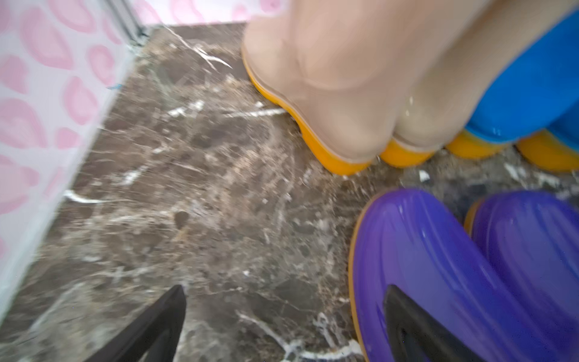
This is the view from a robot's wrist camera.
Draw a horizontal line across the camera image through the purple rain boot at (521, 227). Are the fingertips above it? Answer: No.
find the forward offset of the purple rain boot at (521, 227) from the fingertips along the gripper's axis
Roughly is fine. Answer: 4 cm.
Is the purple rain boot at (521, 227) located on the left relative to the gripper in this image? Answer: No.
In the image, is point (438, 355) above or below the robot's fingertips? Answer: Below.
